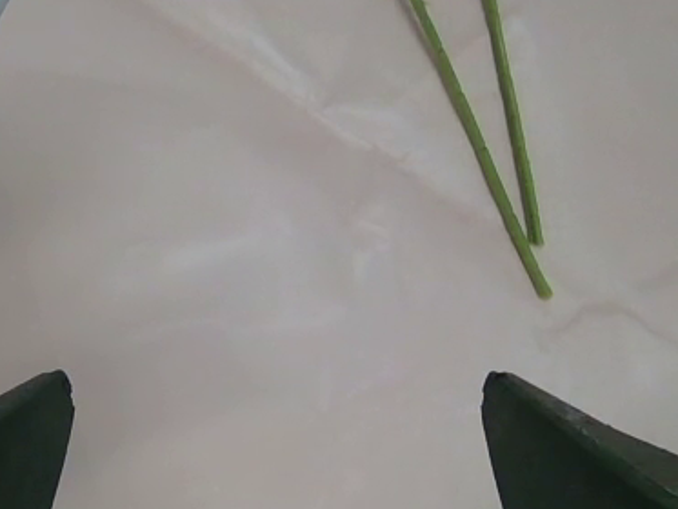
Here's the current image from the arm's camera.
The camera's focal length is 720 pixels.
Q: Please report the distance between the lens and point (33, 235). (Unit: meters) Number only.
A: 0.296
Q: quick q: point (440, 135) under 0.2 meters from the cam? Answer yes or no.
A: no
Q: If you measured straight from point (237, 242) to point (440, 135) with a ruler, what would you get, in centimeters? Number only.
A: 11.2
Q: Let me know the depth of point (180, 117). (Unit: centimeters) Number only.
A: 31.2
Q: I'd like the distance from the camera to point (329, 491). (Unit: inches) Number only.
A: 13.8
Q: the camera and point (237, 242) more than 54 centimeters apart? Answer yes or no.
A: no
